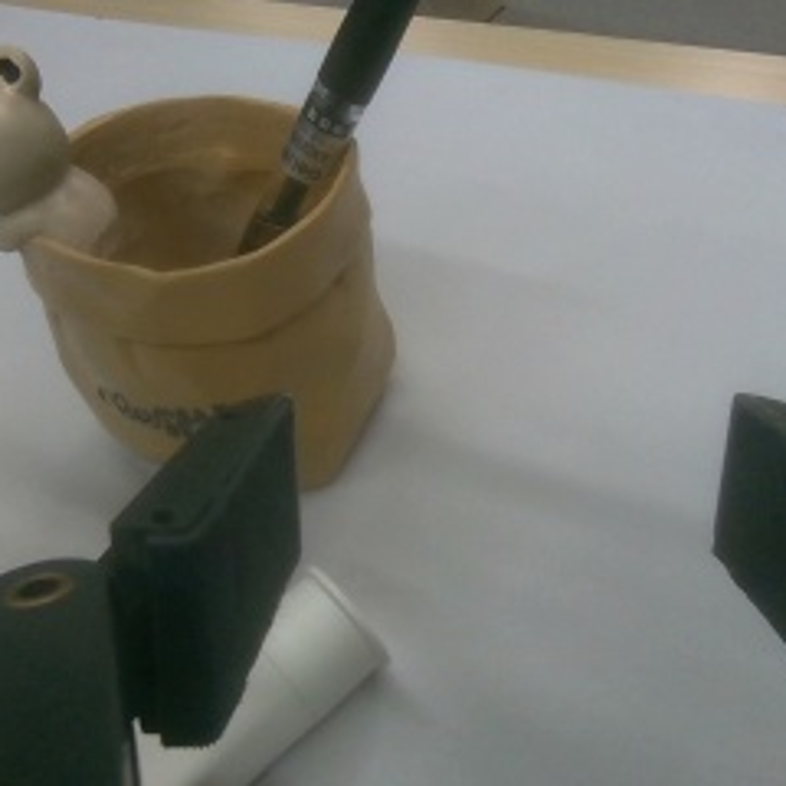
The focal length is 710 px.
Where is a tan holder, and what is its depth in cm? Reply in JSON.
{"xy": [201, 329], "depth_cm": 14.2}
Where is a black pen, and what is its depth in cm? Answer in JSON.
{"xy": [319, 129], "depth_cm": 14.9}
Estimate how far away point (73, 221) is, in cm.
14.3
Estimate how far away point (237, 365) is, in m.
0.150
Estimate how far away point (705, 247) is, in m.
0.251
